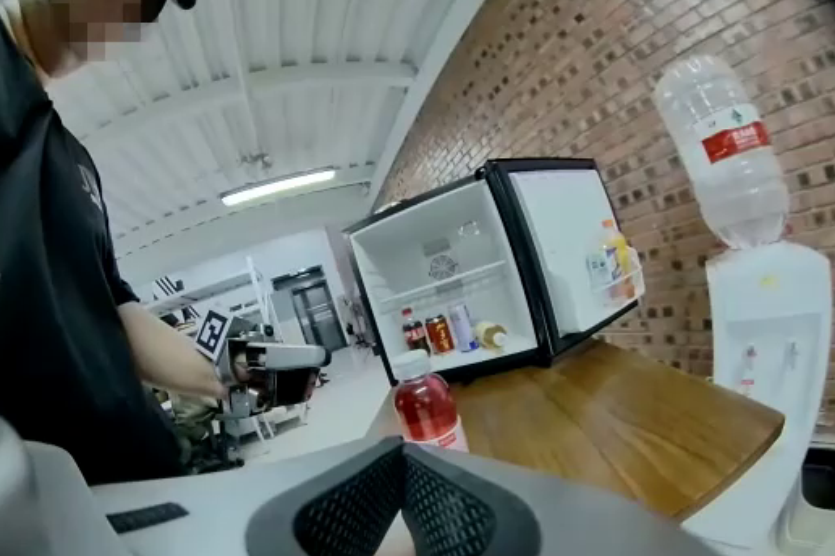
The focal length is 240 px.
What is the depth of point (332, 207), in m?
3.311
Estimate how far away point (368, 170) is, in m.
3.095
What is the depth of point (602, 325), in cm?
48.3
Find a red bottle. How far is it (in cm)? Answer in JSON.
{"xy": [428, 408], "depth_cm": 24.2}
